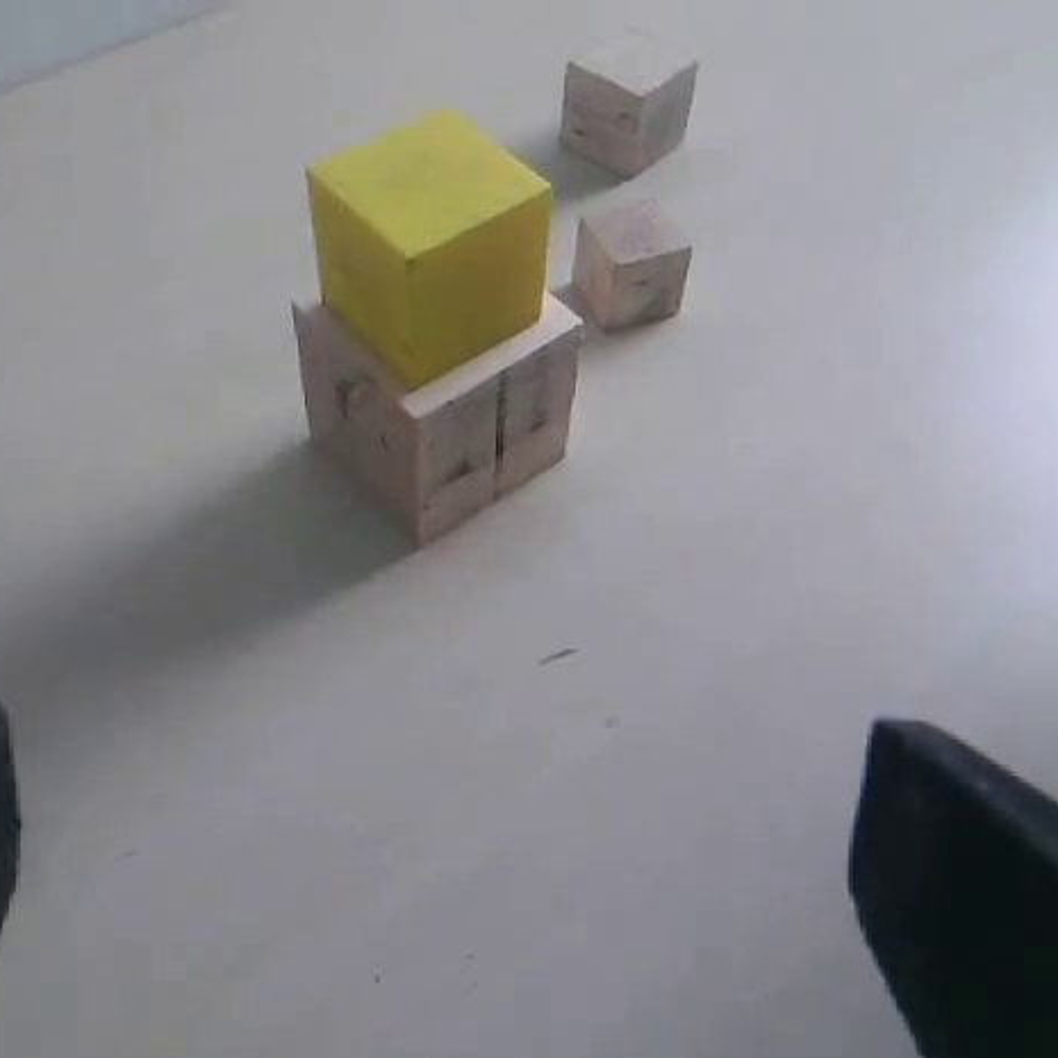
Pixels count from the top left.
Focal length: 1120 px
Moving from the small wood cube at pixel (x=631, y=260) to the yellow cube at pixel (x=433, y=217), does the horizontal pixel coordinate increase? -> no
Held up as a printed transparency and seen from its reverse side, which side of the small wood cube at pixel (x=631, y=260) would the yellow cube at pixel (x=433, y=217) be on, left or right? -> right
